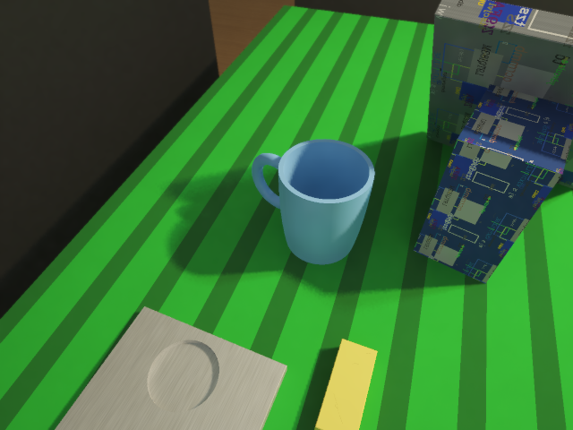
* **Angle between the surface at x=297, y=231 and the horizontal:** 87°
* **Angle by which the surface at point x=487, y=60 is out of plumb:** 34°
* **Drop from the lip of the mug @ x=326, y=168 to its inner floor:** 0.08m
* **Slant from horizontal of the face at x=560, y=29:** 34°
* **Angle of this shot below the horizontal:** 48°
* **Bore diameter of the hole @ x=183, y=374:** 0.05m
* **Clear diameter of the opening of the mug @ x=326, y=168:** 0.06m
